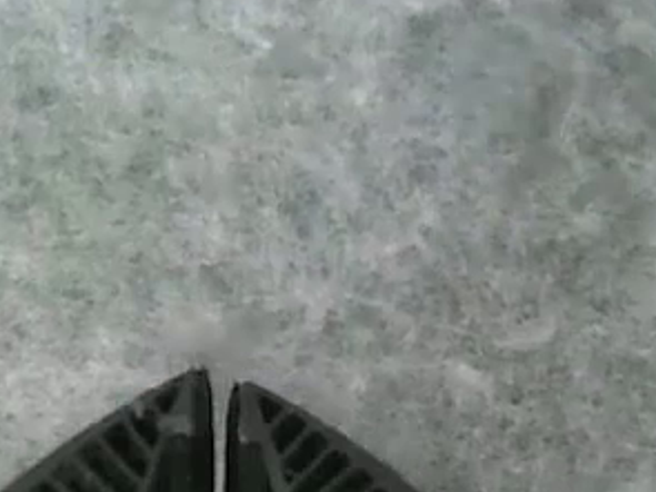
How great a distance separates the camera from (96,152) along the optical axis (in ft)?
0.47

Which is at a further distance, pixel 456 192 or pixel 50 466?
pixel 456 192

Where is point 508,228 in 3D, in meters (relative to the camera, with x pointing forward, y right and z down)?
(0.147, 0.026, -0.003)

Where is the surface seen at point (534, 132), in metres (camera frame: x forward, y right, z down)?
(0.149, 0.031, -0.017)

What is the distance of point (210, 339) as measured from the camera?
5.53 inches

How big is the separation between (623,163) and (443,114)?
0.091 ft

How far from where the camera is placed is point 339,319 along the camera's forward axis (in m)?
0.14

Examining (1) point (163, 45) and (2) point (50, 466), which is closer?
(2) point (50, 466)

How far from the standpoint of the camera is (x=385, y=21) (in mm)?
149

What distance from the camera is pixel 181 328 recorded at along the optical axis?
0.14 meters

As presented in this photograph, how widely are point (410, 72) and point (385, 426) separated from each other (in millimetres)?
52

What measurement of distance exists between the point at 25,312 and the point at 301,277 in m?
0.04

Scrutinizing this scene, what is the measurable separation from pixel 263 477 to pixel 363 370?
0.03 meters

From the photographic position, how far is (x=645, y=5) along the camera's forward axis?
0.15 m

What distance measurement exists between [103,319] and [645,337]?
3.07 inches

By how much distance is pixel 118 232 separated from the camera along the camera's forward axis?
0.464 feet

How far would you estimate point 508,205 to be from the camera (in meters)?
0.15

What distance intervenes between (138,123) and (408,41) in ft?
0.14

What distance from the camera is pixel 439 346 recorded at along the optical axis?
0.14m

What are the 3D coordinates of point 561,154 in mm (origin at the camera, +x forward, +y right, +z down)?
(149, 34, -13)

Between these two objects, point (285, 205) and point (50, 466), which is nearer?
point (50, 466)
